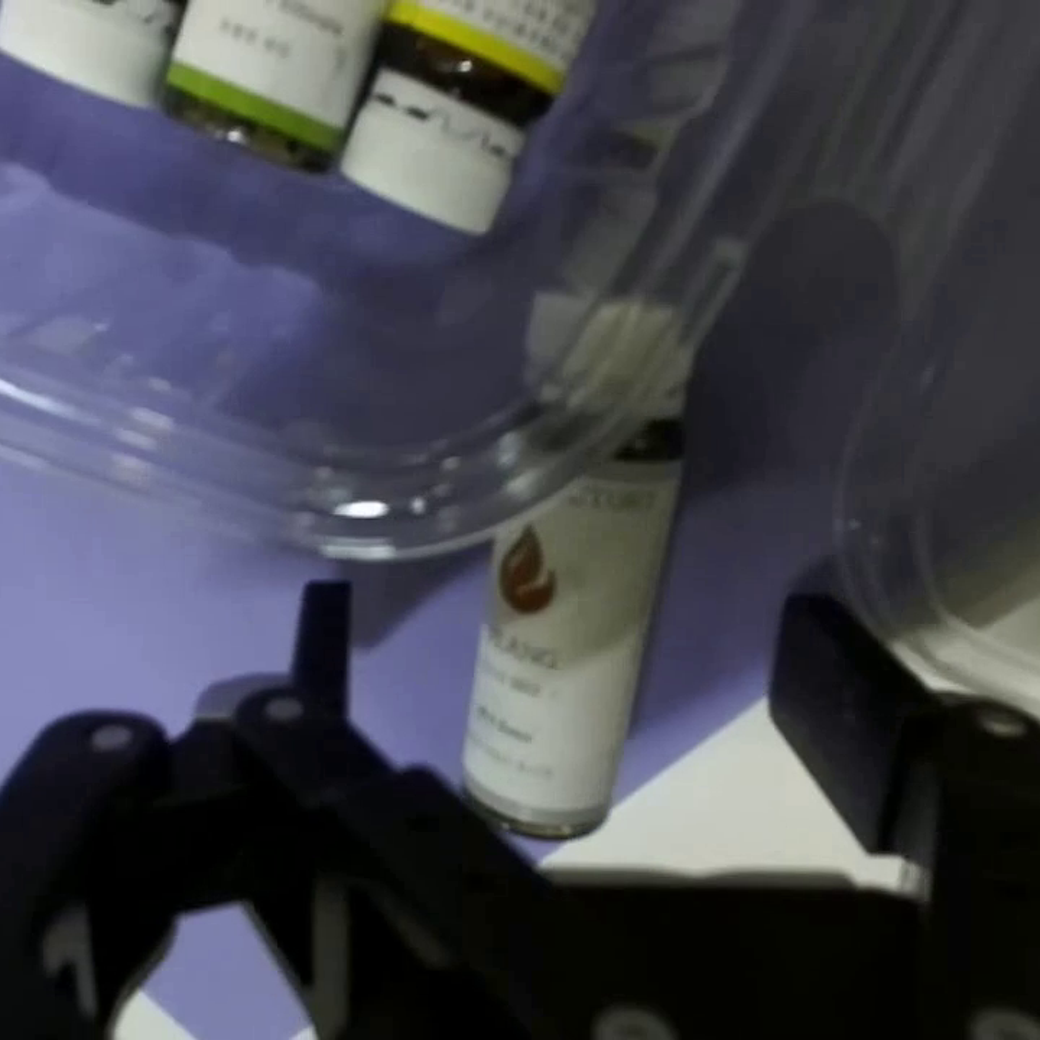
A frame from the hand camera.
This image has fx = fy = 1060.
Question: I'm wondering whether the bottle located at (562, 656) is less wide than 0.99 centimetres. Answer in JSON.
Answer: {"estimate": false}

